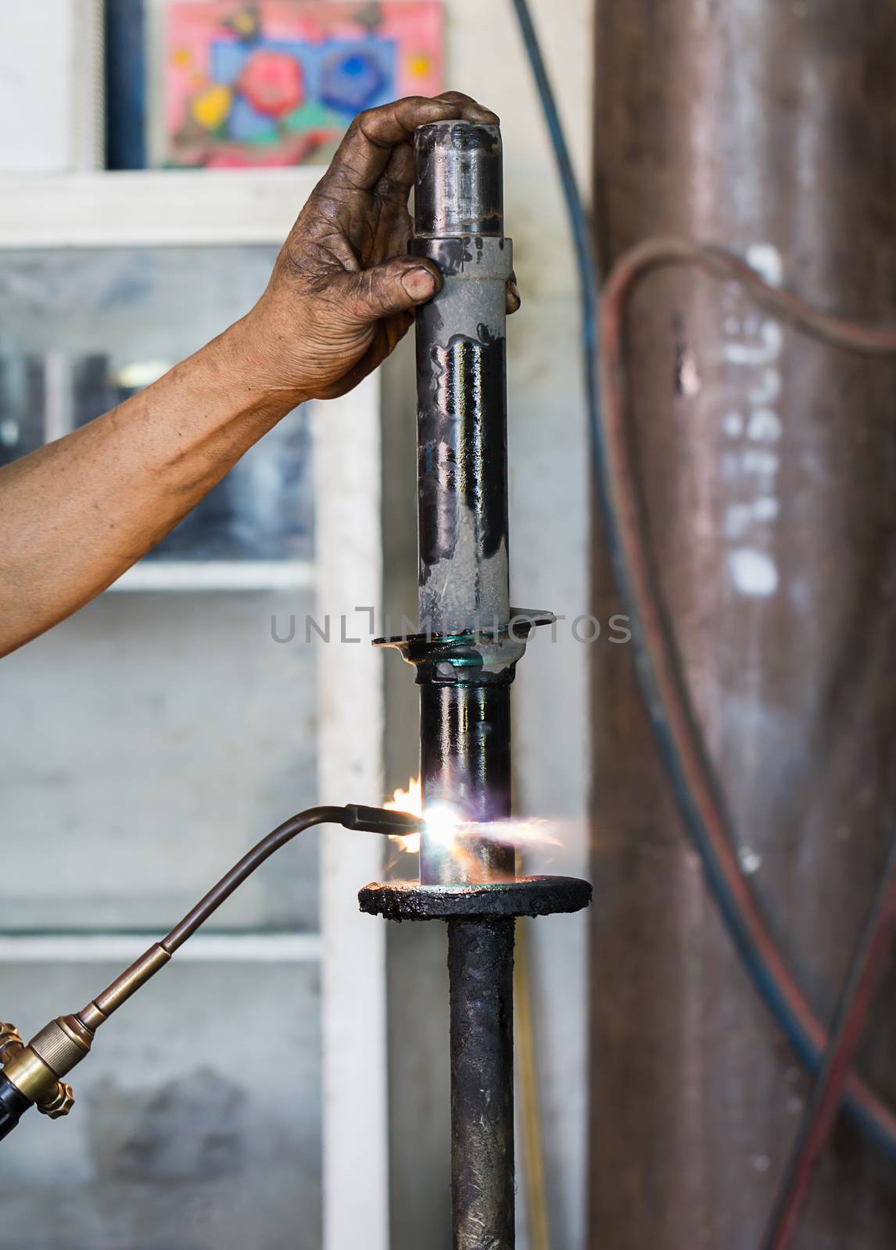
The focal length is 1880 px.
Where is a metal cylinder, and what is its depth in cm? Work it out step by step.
Position in the image: (462, 485)
Opposite edges: (462, 123), (468, 879)
Size in pixels = sqrt((468 - 462)^2 + (879 - 123)^2) = 756 px
Actual size ≈ 40.7 cm
Depth = focal length * actual size / size in pixels = 1880 * 40.7 / 756 = 101.2 cm
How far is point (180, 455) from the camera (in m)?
1.333
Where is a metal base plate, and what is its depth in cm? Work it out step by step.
Position in the image: (476, 899)
Opposite edges: (358, 901), (589, 894)
Size in pixels = sqrt((589 - 358)^2 + (901 - 894)^2) = 231 px
Actual size ≈ 12.0 cm
Depth = focal length * actual size / size in pixels = 1880 * 12.0 / 231 = 97.7 cm
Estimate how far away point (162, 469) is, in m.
1.344
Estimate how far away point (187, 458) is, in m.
1.335
